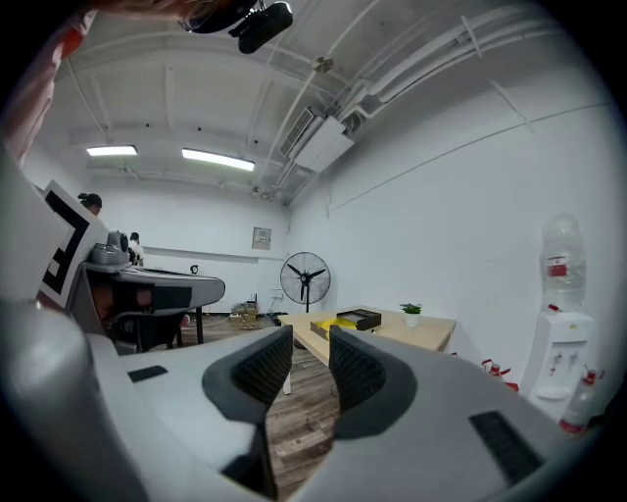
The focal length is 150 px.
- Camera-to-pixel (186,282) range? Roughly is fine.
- 0.1 meters.
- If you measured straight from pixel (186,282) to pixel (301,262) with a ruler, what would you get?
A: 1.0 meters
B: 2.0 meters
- B
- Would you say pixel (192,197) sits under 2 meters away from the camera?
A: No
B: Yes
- A
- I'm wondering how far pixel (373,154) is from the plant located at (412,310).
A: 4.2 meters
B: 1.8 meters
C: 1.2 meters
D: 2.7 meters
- B
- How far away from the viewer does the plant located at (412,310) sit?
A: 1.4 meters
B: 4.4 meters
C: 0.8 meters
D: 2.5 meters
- C
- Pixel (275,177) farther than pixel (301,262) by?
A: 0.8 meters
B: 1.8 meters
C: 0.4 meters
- A
